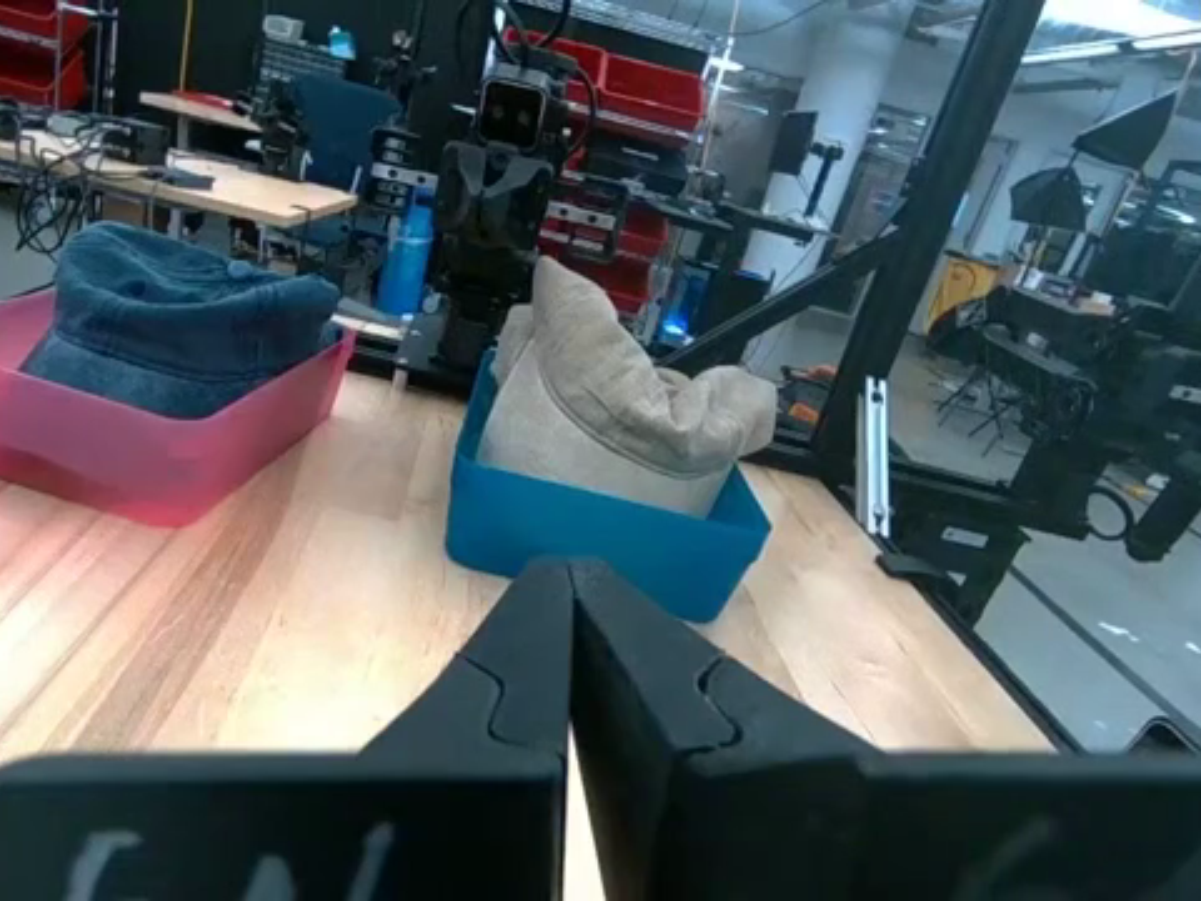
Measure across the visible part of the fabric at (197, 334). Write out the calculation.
Physical size ≈ 14.6 cm
Opposite edges: (58, 295), (297, 363)
Apparent size = √((297 − 58)² + (363 − 295)²) = 248 px
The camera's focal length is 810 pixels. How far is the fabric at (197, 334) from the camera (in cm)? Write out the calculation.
Distance = focal length × physical size / apparent size = 810 × 14.6 / 248 = 47.7 cm
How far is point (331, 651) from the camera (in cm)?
37.8
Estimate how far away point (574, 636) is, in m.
0.09
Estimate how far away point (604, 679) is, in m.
0.08
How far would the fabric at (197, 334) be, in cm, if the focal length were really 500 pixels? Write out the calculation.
Distance = focal length × physical size / apparent size = 500 × 14.6 / 248 = 29.4 cm
